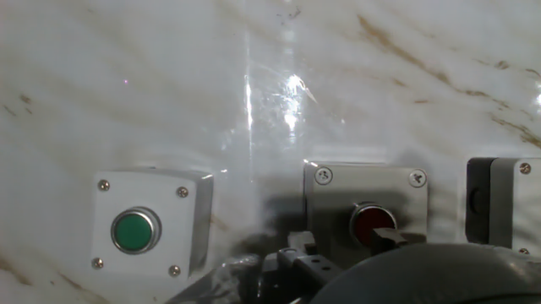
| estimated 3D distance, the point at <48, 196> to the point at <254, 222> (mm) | 178 |
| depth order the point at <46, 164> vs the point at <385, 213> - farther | point at <46, 164> |
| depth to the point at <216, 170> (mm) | 330 |
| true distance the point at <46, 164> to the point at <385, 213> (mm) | 282 |
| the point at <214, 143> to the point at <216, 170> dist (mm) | 23 |
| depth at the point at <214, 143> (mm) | 330 |
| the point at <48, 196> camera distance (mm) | 330 |
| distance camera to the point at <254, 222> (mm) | 330 |
